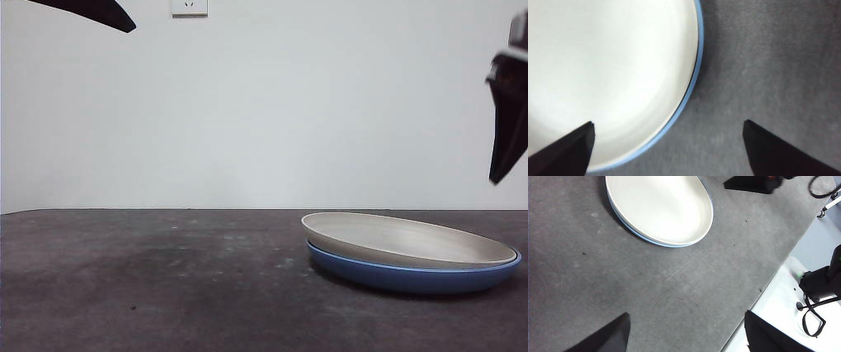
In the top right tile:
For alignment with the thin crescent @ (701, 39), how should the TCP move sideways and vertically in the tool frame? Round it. Right 2 cm; up 3 cm.
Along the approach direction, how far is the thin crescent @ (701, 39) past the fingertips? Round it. 7 cm.
